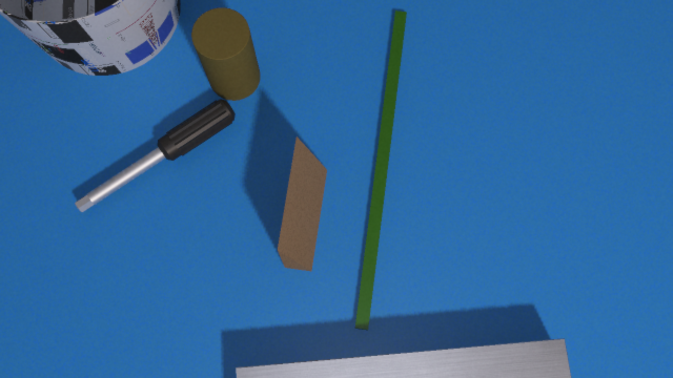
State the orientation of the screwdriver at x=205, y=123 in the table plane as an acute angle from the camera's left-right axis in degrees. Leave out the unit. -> 36
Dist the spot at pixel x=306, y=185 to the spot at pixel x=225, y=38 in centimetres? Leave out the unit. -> 10.7
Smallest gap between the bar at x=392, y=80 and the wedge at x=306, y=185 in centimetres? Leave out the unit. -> 3.3
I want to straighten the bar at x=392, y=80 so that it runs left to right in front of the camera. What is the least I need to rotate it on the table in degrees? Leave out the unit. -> 82
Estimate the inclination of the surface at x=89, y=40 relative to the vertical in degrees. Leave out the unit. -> 6
